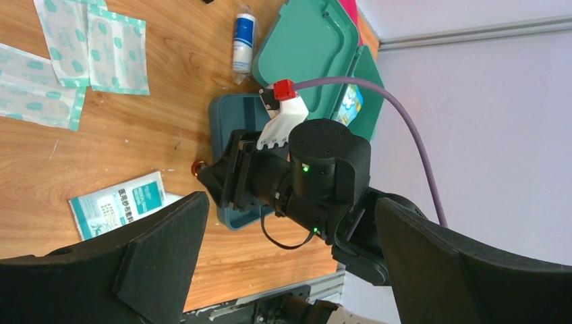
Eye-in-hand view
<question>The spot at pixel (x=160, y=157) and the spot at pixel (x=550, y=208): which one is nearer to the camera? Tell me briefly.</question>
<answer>I'd say the spot at pixel (x=160, y=157).</answer>
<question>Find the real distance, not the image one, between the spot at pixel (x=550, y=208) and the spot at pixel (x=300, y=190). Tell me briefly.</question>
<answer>They're about 70 cm apart.</answer>
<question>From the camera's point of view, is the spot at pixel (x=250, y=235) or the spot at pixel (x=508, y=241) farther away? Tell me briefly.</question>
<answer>The spot at pixel (x=508, y=241) is farther.</answer>
